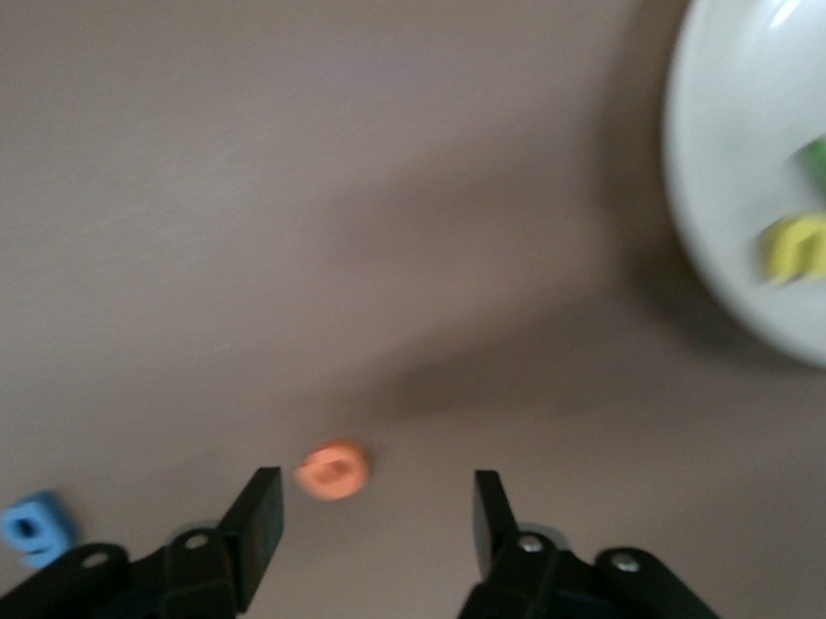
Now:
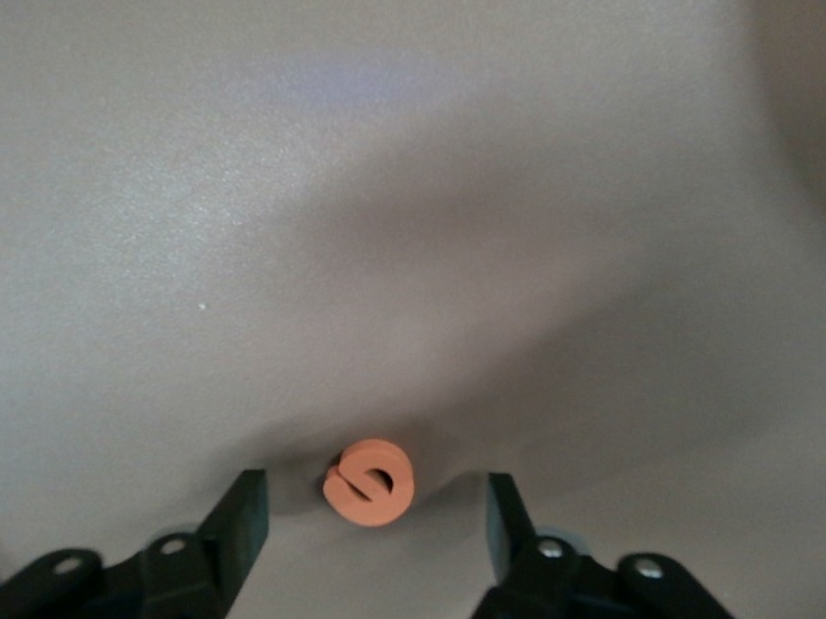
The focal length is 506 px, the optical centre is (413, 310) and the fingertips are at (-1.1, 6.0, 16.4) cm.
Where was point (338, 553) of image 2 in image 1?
[302, 525]
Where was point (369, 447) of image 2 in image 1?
[335, 445]
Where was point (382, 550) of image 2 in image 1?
[333, 524]
